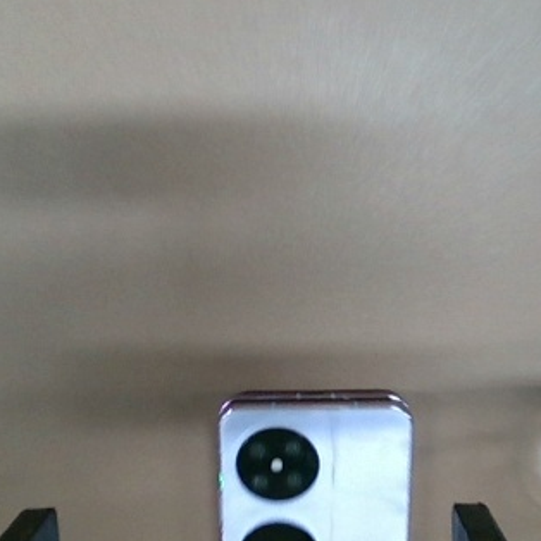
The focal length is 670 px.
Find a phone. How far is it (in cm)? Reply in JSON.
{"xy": [316, 498], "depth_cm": 25.6}
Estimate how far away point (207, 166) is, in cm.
24.0
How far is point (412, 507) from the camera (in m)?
0.273
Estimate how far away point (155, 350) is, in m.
0.256
